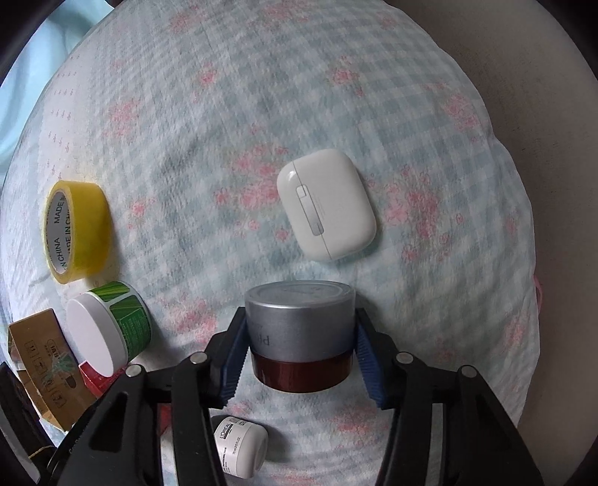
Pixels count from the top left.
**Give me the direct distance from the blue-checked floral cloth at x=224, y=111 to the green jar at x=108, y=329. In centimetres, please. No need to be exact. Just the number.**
17

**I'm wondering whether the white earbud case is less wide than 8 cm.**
yes

